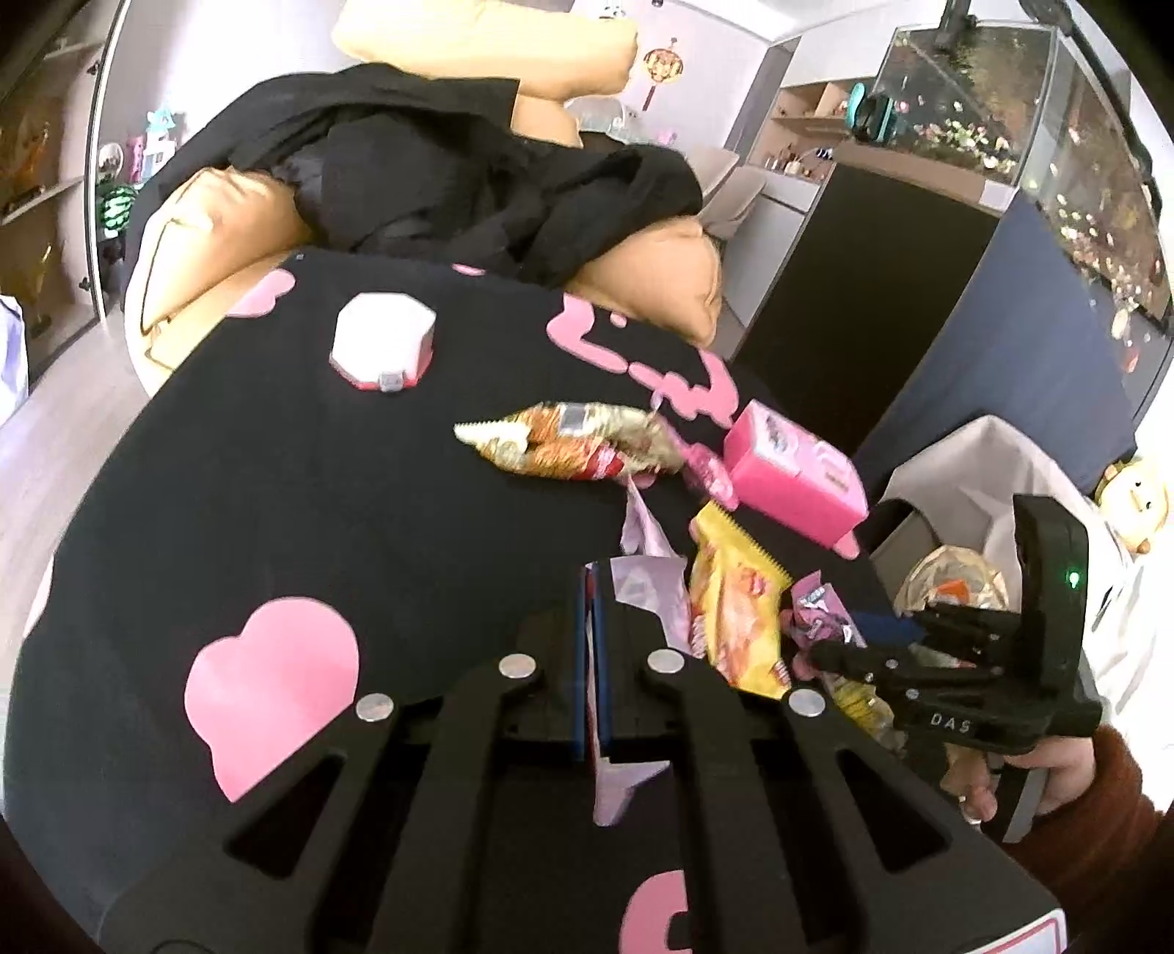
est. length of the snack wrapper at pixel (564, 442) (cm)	12.5
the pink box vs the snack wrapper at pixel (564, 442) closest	snack wrapper
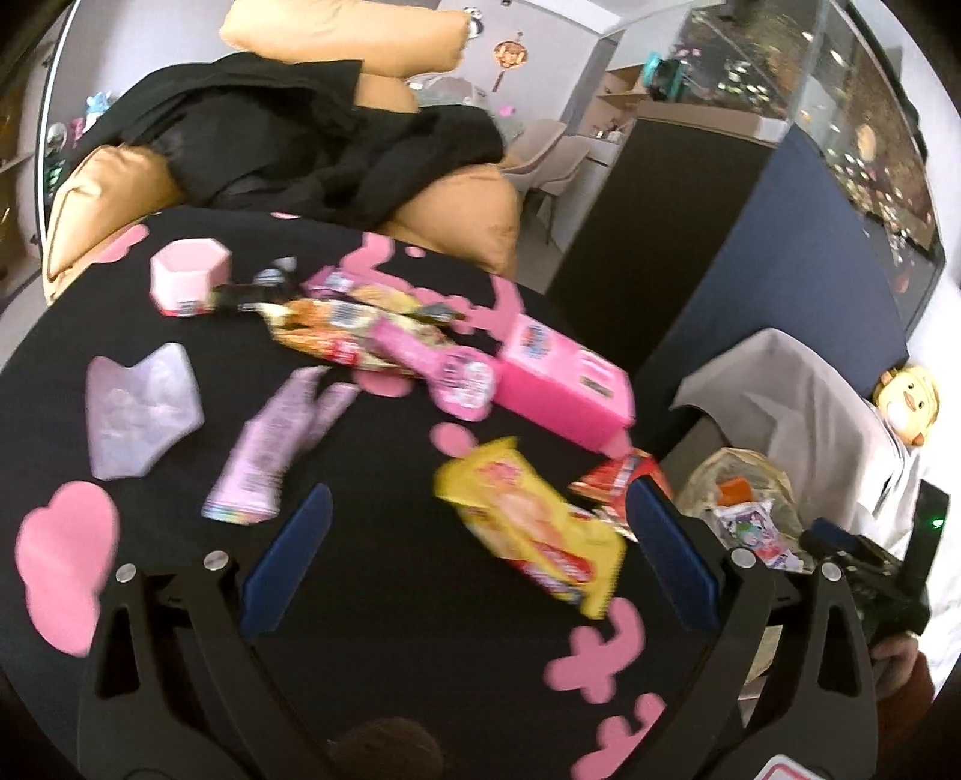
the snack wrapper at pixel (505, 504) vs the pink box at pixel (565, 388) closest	snack wrapper
